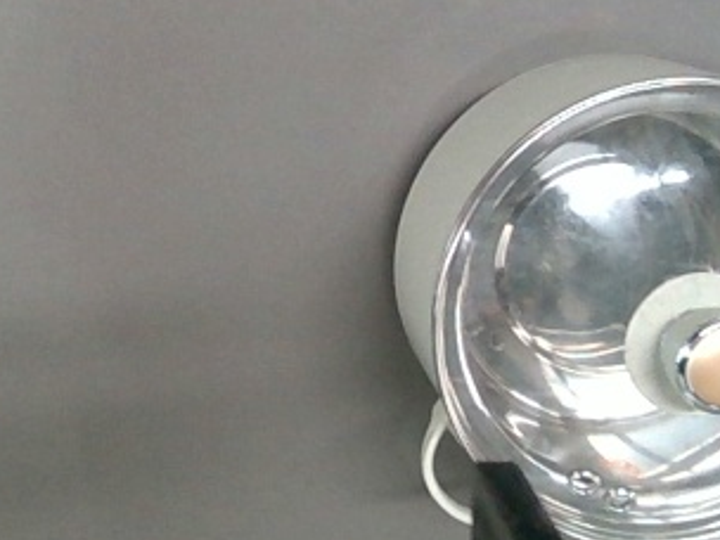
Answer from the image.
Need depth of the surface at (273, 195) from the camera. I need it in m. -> 0.58 meters.
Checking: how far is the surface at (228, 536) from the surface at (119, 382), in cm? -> 13 centimeters.
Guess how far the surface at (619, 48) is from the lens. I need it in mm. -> 579 millimeters.
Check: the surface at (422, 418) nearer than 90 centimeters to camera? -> Yes.
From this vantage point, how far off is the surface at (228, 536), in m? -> 0.64 meters.
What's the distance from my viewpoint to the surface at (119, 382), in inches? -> 24 inches.
